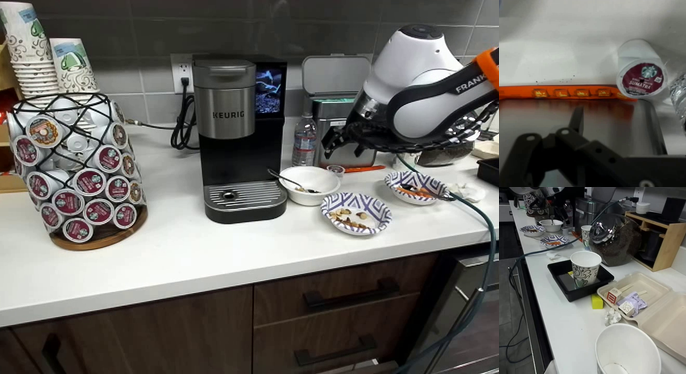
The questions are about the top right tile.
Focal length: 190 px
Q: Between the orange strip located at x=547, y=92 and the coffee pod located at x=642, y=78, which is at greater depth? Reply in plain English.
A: My answer is the orange strip.
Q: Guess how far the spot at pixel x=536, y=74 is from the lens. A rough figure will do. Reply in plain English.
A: About 9 inches from the camera.
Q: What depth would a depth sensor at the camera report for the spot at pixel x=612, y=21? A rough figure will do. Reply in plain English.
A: The spot at pixel x=612, y=21 sits about 7 inches away.
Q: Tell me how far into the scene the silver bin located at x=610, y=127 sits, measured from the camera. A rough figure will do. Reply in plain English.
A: Roughly 9 inches from the viewpoint.
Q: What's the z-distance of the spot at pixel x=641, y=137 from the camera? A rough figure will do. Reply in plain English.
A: 9 inches.
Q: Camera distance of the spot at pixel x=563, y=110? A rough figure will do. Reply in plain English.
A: Depth: 10 inches.
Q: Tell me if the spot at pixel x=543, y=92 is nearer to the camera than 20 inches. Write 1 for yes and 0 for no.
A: 1
